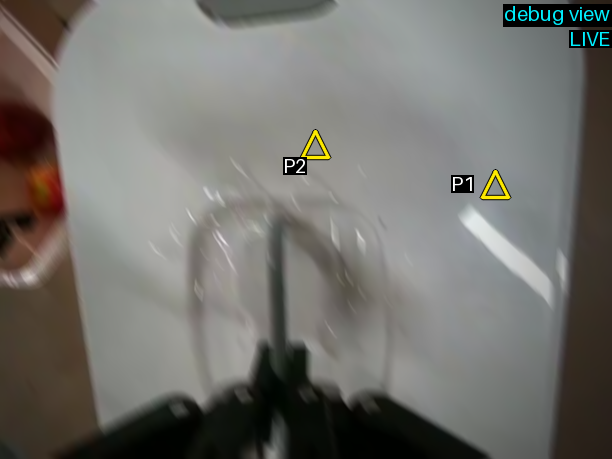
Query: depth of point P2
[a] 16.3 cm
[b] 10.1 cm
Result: [a]
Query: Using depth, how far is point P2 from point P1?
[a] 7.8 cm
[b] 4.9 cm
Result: [a]
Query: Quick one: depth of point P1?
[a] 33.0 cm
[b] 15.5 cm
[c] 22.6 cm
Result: [b]
